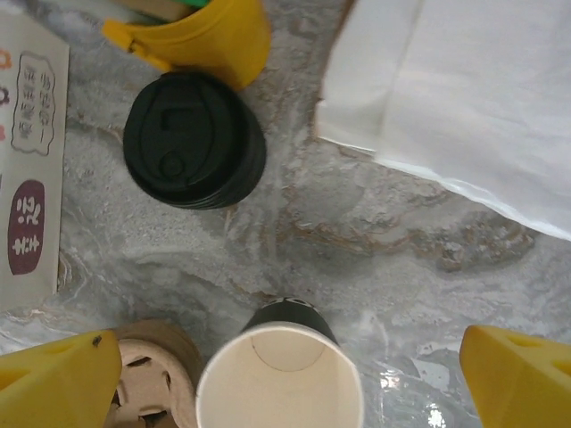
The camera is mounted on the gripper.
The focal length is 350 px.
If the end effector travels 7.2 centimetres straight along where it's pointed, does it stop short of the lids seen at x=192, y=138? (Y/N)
Y

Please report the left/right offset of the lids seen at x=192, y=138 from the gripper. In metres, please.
0.058 metres to the left

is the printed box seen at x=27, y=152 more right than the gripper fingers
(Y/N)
N

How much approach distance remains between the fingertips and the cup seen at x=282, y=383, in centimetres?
Around 11.9 centimetres

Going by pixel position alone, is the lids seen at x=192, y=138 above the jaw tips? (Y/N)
Y

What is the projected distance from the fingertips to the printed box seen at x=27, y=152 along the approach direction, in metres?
Around 0.180 metres

